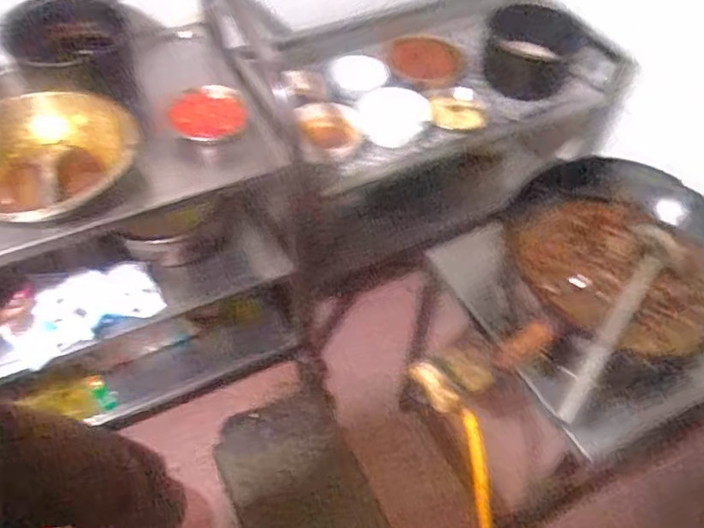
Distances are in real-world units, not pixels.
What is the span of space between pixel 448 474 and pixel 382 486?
0.17 metres

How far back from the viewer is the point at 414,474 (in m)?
1.55

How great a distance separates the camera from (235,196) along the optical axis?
103.7 centimetres

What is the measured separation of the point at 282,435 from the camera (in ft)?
5.13

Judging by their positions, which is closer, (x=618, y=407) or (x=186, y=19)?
(x=618, y=407)

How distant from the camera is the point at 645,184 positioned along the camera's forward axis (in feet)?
3.41

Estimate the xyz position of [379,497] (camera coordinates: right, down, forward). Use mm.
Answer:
(69, 590, 1534)

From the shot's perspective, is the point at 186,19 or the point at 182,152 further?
the point at 186,19

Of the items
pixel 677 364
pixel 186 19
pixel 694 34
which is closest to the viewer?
pixel 677 364

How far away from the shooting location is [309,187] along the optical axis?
1172mm

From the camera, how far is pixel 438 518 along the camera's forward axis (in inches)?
59.75

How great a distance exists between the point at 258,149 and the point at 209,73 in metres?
0.45

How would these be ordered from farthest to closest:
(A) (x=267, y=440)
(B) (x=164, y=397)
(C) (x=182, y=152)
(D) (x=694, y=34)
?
(D) (x=694, y=34) → (A) (x=267, y=440) → (B) (x=164, y=397) → (C) (x=182, y=152)

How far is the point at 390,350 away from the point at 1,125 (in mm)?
1079

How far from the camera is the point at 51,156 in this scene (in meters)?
1.03

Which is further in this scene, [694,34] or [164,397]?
[694,34]

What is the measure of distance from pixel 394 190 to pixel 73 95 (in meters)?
0.68

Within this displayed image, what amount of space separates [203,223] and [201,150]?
130 millimetres

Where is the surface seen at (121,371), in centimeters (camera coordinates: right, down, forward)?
(-57.0, 26.5, 147.7)

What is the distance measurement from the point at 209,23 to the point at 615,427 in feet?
3.54

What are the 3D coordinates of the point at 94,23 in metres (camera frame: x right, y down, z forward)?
(-0.511, -0.478, 1.185)

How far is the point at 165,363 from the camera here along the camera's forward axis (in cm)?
151.2

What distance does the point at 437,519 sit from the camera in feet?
4.98
